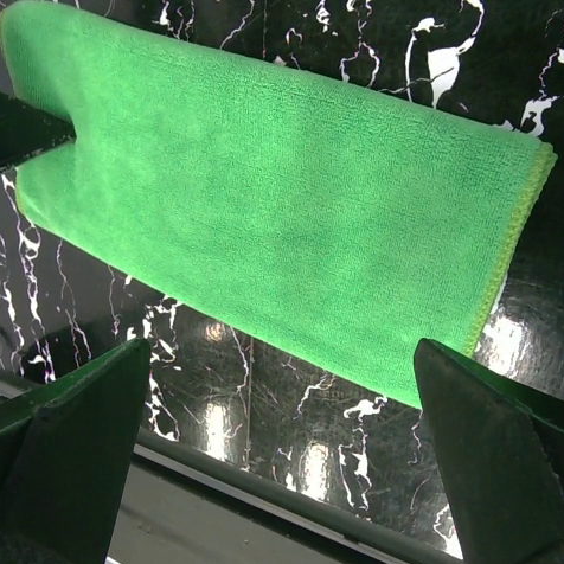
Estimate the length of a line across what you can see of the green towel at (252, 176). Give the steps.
Physical span: about 14.0 cm
Endpoints: (213, 315), (283, 68)
Apparent span = sqrt((283 - 213)^2 + (315 - 68)^2) = 257 px
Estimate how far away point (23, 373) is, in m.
0.418
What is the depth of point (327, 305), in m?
0.238
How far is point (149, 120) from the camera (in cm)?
25.4
